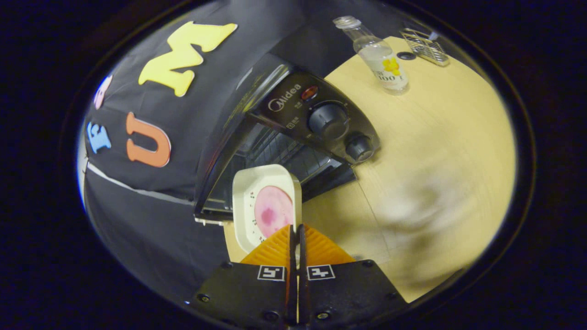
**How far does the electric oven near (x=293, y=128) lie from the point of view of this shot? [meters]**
0.134 m.

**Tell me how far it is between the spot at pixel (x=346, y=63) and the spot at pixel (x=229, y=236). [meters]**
0.930 m.

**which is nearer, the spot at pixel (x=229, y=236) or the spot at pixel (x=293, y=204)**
The spot at pixel (x=293, y=204).

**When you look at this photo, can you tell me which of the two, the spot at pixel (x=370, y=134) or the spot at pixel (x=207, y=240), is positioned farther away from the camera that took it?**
The spot at pixel (x=207, y=240).

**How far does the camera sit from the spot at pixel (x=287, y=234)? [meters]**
0.122 m.

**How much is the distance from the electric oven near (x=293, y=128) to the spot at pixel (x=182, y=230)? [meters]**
1.025 m.

